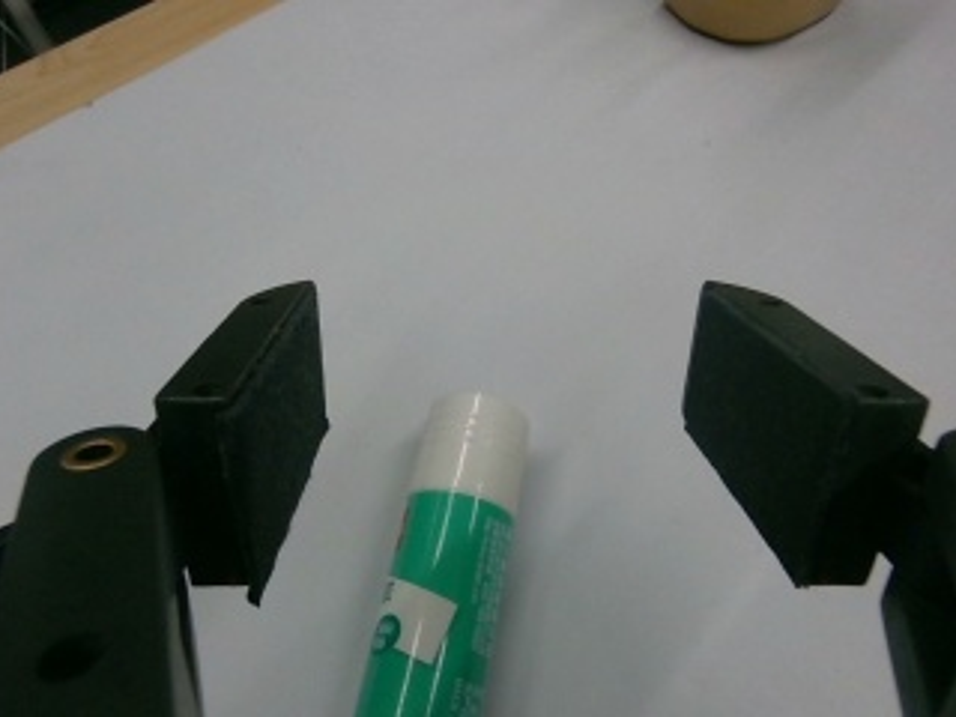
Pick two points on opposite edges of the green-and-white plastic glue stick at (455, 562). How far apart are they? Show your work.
Actual size ≈ 2.3 cm
Edge pixels: (399, 550), (504, 574)
Size in the image = √((504 − 399)² + (574 − 550)²) = 108 px
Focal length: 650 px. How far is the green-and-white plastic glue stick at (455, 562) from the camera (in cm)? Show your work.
Distance = focal length × actual size / size in the image = 650 × 2.3 / 108 = 13.8 cm
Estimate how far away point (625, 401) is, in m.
0.18
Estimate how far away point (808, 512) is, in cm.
8.0
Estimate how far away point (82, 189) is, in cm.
25.1
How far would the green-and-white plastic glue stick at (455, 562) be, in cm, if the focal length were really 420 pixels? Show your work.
Distance = focal length × actual size / size in the image = 420 × 2.3 / 108 = 8.9 cm
